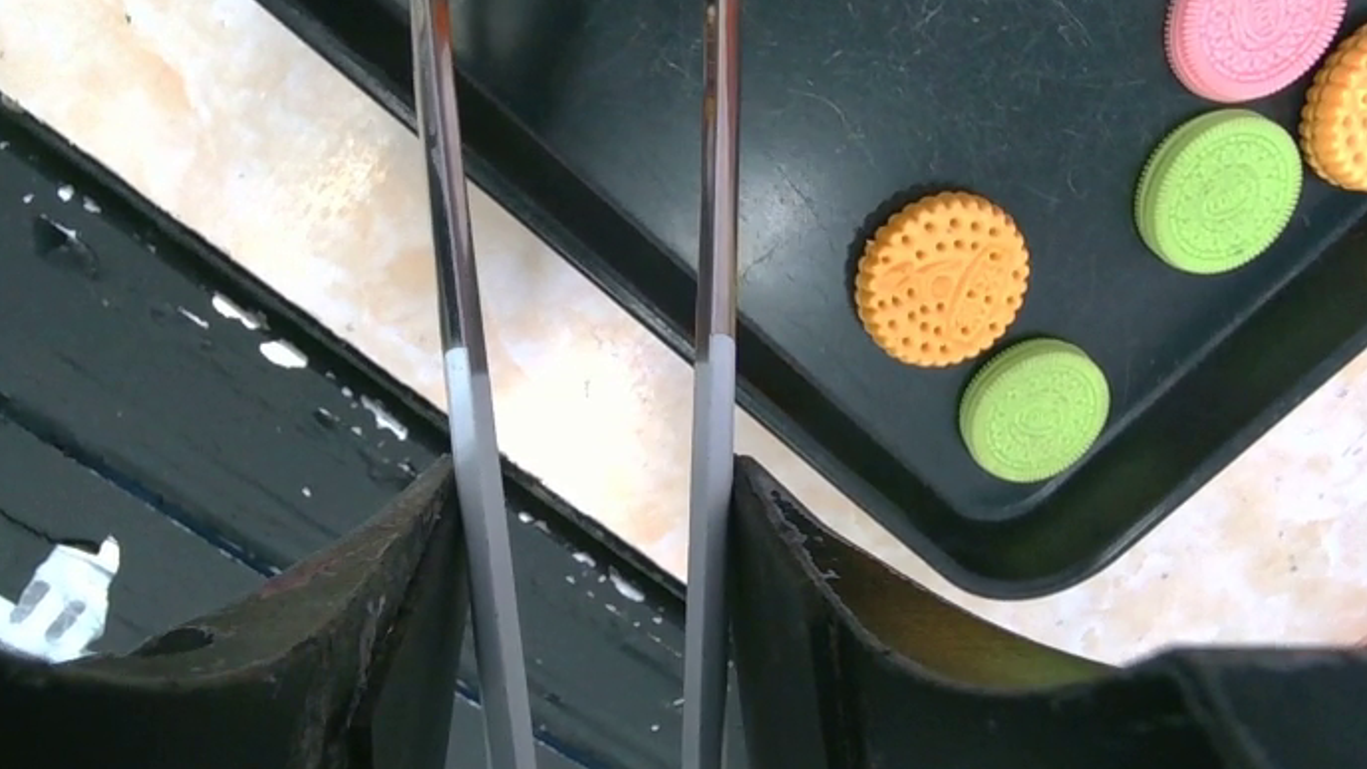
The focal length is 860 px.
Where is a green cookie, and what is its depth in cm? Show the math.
Location: (1034, 410)
Edge pixels: (979, 464), (1087, 356)
Span in pixels = √((1087 - 979)² + (464 - 356)²) = 153 px
Physical span ≈ 4.4 cm
Depth = focal length × physical span / span in pixels = 860 × 4.4 / 153 = 24.7 cm
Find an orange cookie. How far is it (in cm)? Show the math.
Location: (942, 279)
Edge pixels: (877, 344), (1006, 215)
Span in pixels = √((1006 - 877)² + (344 - 215)²) = 182 px
Physical span ≈ 4.8 cm
Depth = focal length × physical span / span in pixels = 860 × 4.8 / 182 = 22.7 cm
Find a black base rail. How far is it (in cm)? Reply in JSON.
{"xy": [20, 330], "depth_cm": 21.9}
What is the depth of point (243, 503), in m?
0.244
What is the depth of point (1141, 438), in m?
0.267
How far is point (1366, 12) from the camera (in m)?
0.230
